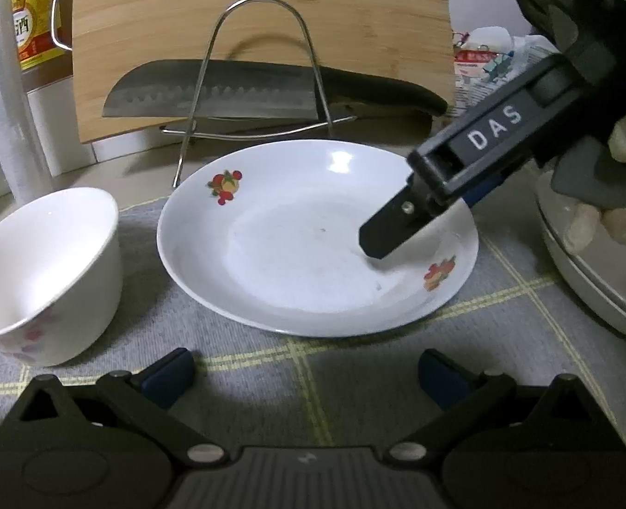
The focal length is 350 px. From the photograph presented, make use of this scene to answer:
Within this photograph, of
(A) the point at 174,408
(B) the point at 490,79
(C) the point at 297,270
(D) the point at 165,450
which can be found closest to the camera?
(D) the point at 165,450

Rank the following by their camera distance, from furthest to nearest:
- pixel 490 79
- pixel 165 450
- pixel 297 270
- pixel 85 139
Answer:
pixel 490 79
pixel 85 139
pixel 297 270
pixel 165 450

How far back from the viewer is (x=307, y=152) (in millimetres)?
260

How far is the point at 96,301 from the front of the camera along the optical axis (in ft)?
0.447

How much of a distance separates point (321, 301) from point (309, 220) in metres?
0.071

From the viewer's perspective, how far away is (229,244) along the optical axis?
204 mm

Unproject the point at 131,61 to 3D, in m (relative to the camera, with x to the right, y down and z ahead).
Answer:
(-0.148, -0.161, 0.224)

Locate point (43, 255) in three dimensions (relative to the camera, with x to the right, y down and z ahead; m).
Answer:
(-0.169, -0.001, 0.170)

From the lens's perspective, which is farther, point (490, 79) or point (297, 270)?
point (490, 79)

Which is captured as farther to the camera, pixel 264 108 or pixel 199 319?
pixel 264 108

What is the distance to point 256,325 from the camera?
13.1 centimetres

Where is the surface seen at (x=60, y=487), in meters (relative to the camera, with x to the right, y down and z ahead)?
(-0.043, 0.039, 0.036)

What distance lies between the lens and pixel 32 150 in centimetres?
23.4

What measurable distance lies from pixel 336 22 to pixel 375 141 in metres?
0.135

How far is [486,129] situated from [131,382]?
0.481 feet

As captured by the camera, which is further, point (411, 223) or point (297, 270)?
point (297, 270)

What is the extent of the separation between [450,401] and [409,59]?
0.998 feet

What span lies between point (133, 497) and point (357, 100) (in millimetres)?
298

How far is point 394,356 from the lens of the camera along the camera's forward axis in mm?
150

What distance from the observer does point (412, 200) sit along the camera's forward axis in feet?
0.473

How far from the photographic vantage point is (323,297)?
6.87 inches

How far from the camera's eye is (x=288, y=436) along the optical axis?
0.397ft

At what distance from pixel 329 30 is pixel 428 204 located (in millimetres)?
219
